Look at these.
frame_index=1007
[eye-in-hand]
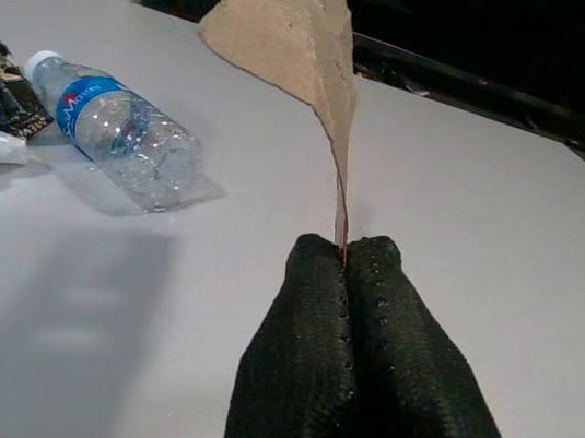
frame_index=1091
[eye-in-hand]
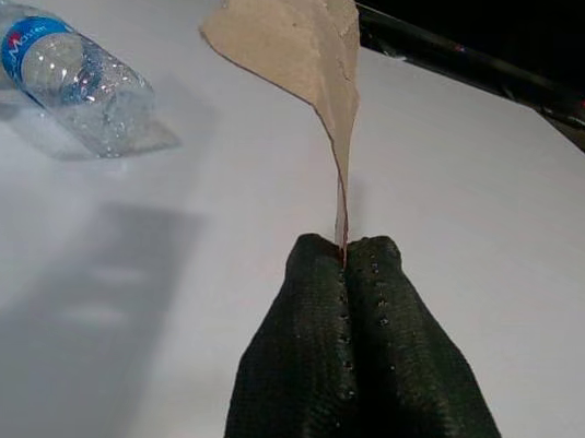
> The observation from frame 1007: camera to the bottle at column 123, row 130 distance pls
approx. 10.6 inches
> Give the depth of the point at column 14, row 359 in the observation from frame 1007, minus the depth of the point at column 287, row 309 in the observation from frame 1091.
4.2 inches
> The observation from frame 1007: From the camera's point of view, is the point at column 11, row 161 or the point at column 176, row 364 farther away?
the point at column 11, row 161
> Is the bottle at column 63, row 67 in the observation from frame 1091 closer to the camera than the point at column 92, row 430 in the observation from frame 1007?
no
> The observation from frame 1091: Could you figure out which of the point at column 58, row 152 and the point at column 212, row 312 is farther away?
the point at column 58, row 152
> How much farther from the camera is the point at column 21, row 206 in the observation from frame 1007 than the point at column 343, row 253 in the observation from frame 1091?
6.0 inches
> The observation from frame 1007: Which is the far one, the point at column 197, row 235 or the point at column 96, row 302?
the point at column 197, row 235
